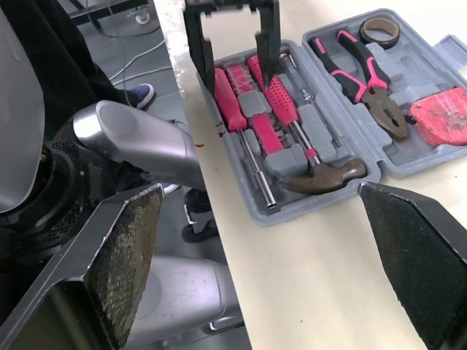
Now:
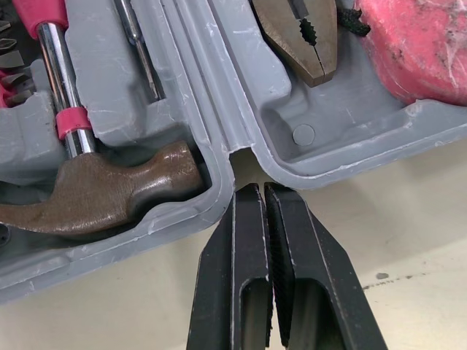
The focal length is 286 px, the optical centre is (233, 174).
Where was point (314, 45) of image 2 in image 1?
[398, 127]
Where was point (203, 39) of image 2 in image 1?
[357, 125]
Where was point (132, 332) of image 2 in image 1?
[335, 239]
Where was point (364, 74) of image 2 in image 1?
[416, 138]
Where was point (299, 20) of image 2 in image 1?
[391, 119]
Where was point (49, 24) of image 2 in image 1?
[294, 121]
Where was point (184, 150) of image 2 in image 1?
[358, 161]
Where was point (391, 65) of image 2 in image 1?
[428, 133]
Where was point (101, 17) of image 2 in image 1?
[315, 118]
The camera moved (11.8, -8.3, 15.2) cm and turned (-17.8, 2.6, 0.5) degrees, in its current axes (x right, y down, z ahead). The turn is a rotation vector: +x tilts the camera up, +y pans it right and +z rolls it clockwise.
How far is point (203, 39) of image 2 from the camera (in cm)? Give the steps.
Same point in image 1: (357, 125)
Lens distortion: small
Corrected for the turn = (357, 125) rotated by (17.8, -2.6, -0.5) degrees = (354, 26)
Disparity in x = 354 − 203 = 151 px
Pixels from centre = 354 − 233 = 121 px
Depth = (focal length × move right − pixels from centre × move ahead) ÷ disparity = (286 × 11.8 − 121 × 15.2) ÷ 151 = (3374.8 − 1839.2) ÷ 151 = 1535.6 ÷ 151 = 10.2 cm
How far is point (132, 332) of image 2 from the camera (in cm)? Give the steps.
Same point in image 1: (335, 239)
Lens distortion: small
Corrected for the turn = (335, 239) rotated by (17.8, -2.6, -0.5) degrees = (319, 148)
Disparity in x = 319 − 132 = 187 px
Pixels from centre = 319 − 233 = 86 px
Depth = (focal length × move right − pixels from centre × move ahead) ÷ disparity = (286 × 11.8 − 86 × 15.2) ÷ 187 = (3374.8 − 1307.2) ÷ 187 = 2067.6 ÷ 187 = 11.1 cm
